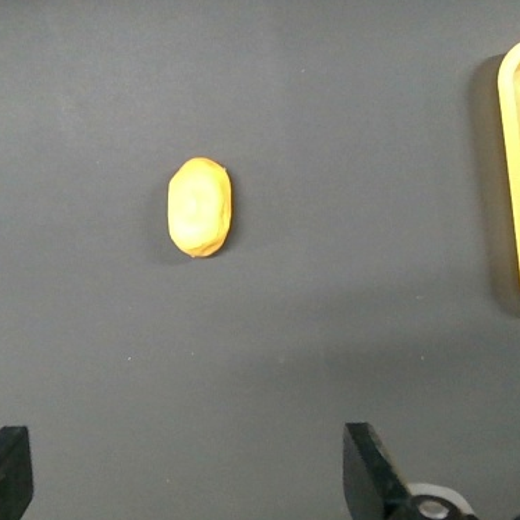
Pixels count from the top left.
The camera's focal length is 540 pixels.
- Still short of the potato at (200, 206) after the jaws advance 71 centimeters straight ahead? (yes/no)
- No.
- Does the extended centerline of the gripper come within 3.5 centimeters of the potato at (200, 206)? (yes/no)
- No.
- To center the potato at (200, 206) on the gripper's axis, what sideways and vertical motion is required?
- Left: 1.0 centimeters / up: 7.8 centimeters.
